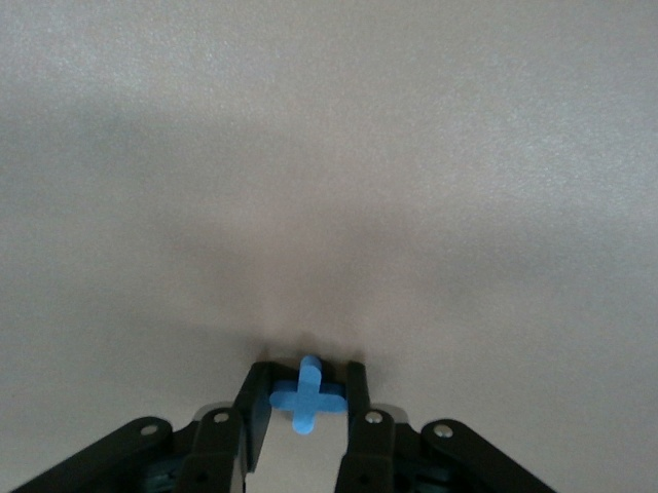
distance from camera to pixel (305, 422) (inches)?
Close to 5.9 inches.
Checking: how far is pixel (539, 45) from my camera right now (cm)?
About 12.8 centimeters.
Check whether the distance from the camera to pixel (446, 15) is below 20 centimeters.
yes
